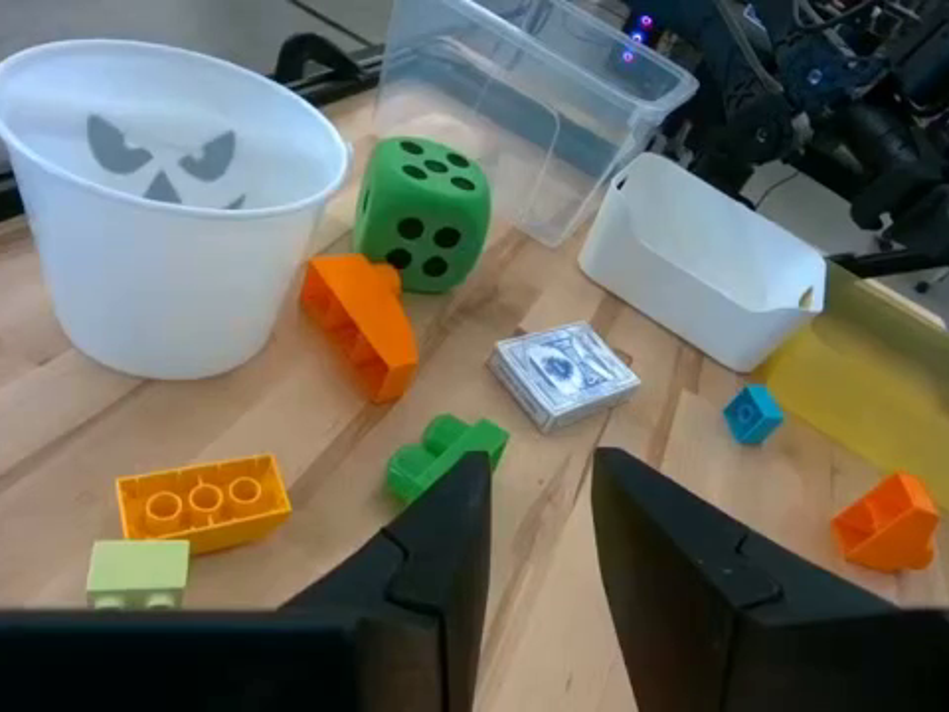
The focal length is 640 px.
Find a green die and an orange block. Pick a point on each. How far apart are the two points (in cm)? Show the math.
Green die: at (426, 212), depth ≈ 40.8 cm
Orange block: at (360, 319), depth ≈ 36.9 cm
Difference in the image plane ≈ 7.8 cm
Depth difference = 40.8 - 36.9 = 3.9 cm
Distance = √(difference in the image plane² + depth difference²) = √(7.8² + 3.9²) = 8.7 cm
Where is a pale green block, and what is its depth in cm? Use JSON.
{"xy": [137, 576], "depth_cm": 22.9}
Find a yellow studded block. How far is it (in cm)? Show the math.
Position in the image: (202, 501)
Edges: (197, 465), (211, 551)
Apparent size = √((211 - 197)² + (551 - 465)²) = 87 px
Physical size ≈ 3.7 cm
Depth = focal length · physical size / apparent size = 640 · 3.7 / 87 = 27.2 cm
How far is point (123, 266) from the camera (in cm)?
26.6
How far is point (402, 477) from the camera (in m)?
0.314
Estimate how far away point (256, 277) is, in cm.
29.7
